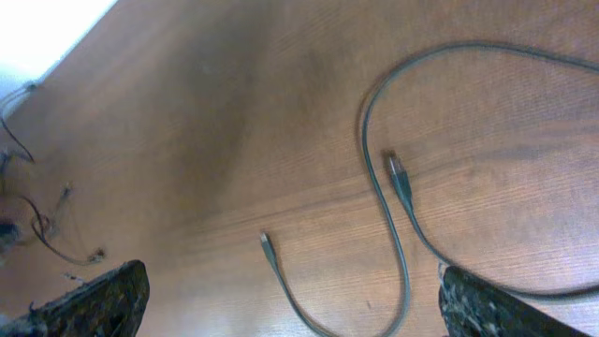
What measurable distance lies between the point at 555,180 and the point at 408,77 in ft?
0.448

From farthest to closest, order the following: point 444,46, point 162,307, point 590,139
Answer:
point 162,307, point 444,46, point 590,139

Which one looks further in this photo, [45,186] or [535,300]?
[45,186]

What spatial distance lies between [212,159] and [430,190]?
255 mm

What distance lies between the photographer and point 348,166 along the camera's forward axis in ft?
0.978

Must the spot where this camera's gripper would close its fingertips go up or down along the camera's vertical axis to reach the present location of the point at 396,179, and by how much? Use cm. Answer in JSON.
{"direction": "up", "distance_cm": 2.5}

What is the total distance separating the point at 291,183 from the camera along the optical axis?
32.9 cm

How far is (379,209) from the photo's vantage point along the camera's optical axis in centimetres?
28.4

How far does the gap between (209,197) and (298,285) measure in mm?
157

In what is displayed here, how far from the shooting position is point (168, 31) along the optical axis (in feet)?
1.385

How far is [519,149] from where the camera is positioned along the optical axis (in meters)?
0.231

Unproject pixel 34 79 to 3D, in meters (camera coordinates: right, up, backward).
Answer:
(-0.530, 0.179, -0.607)

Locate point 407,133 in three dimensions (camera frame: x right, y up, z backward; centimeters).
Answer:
(9.9, 3.1, -27.1)

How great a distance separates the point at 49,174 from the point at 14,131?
0.182 metres

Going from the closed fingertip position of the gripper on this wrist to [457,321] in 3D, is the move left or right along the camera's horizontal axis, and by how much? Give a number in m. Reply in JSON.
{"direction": "right", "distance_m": 0.046}

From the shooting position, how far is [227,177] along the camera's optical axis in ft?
1.224

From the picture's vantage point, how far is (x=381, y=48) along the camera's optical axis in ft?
0.921

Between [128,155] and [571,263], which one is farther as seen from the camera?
[128,155]

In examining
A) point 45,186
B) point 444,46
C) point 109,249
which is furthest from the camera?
point 45,186

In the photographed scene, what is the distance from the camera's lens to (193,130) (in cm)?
40.1

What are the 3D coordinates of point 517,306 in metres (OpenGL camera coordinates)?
(0.049, -0.031, -0.067)

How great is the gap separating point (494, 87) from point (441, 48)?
0.177 ft

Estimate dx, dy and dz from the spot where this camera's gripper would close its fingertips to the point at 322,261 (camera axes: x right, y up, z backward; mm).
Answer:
(27, -62, -219)

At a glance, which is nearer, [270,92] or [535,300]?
[535,300]

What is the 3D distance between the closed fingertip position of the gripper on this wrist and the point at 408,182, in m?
0.203

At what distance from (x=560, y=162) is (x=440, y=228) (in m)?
0.098

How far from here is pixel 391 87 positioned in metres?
0.277
